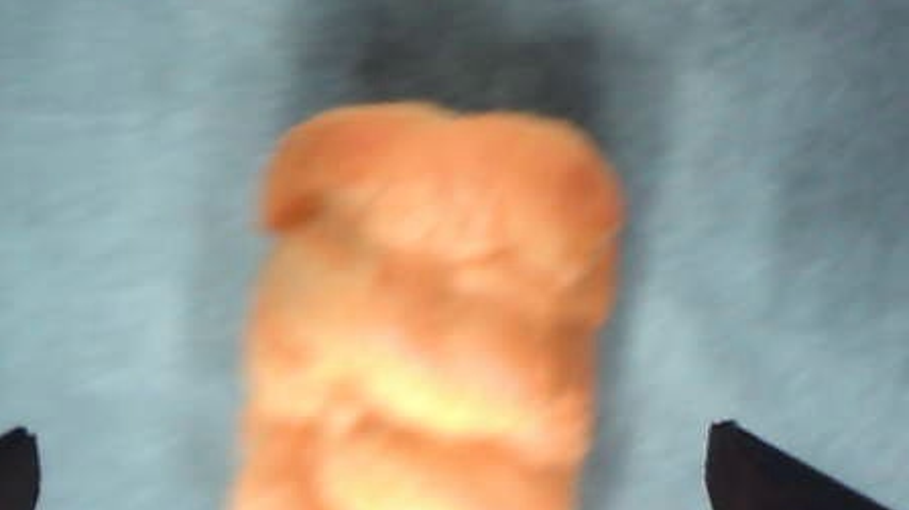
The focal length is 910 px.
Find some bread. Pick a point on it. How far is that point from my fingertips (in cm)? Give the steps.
Where the fingertips would meet: pixel (379, 454), depth: about 12.3 cm
Bread: pixel (434, 297), depth: about 13.4 cm
Forward = object depth - fingertip depth = 13.4 - 12.3 = 1.1 cm
Right of the fingertips: about 0.8 cm
Down from the fingertips: about -2.0 cm
Distance = sqrt(forward^2 + right^2 + down^2) = sqrt(1.1^2 + 0.8^2 + (-2.0)^2) = 2.4 cm
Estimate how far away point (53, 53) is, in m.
0.183
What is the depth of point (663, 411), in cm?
16.8
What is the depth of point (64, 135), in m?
0.186
